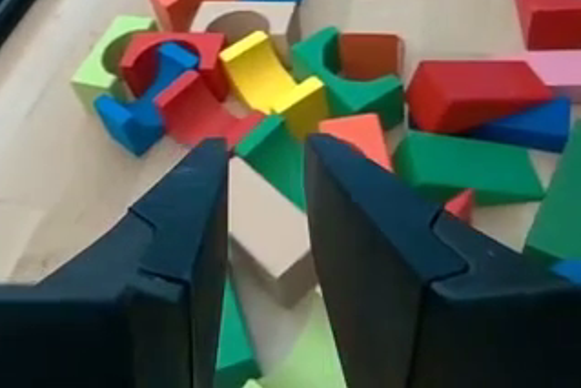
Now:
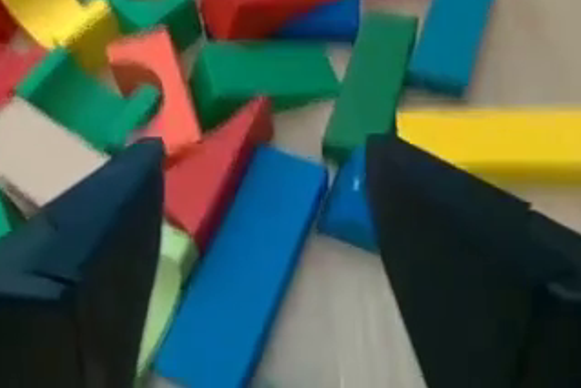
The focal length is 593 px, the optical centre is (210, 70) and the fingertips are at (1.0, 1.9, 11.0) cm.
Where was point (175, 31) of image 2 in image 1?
[384, 118]
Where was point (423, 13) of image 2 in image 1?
out of view
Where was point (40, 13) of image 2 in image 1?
[257, 82]
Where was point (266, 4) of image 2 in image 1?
[474, 102]
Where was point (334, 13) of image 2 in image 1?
[542, 119]
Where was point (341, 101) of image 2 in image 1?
[545, 207]
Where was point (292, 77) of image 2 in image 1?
[496, 177]
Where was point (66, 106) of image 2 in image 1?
[276, 170]
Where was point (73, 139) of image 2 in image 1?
[286, 201]
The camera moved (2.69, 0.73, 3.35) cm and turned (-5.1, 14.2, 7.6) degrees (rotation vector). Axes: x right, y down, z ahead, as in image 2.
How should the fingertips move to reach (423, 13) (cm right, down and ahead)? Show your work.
In image 1: out of view, so can't triangulate
Depth by eye ≈ 28.2 cm
Right of the camera = (x - centre x) × depth / focal length = (423 - 210) × 28.2 / 593 = 10.1 cm
Down from the camera = (y - centre y) × depth / focal length = (13 - 70) × 28.2 / 593 = -2.7 cm
Offset = (right, down, depth) - fingertips = (10.1, -2.7, 28.2) - (1.0, 1.9, 11.0) = (9.1, -4.6, 17.2) cm
Would the fingertips close on that exact spot? no
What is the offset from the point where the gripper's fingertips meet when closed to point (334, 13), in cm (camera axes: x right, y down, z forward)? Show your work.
In image 1: (542, 119)
Lens distortion: small, but the parallax is too slight for a reliable depth
Depth by eye ≈ 27.4 cm
Right of the camera = (x - centre x) × depth / focal length = (334 - 210) × 27.4 / 593 = 5.7 cm
Down from the camera = (y - centre y) × depth / focal length = (13 - 70) × 27.4 / 593 = -2.6 cm
Offset = (right, down, depth) - fingertips = (5.7, -2.6, 27.4) - (1.0, 1.9, 11.0) = (4.7, -4.5, 16.4) cm
Would the fingertips close on that exact spot? no
